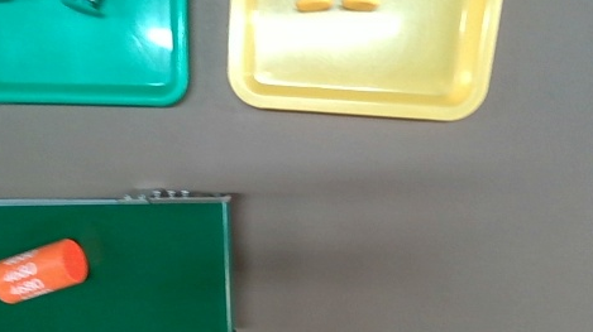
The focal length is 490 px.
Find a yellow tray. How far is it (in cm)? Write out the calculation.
Position in the image: (368, 68)
Endpoints: (231, 5), (500, 16)
Size in the image = √((500 - 231)² + (16 - 5)²) = 269 px
Real size ≈ 27.3 cm
Depth = focal length × real size / size in the image = 490 × 27.3 / 269 = 49.7 cm
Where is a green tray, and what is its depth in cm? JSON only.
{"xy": [52, 56], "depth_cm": 53.4}
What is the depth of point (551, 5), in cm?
49.8
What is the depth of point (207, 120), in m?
0.54
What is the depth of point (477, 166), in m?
0.54
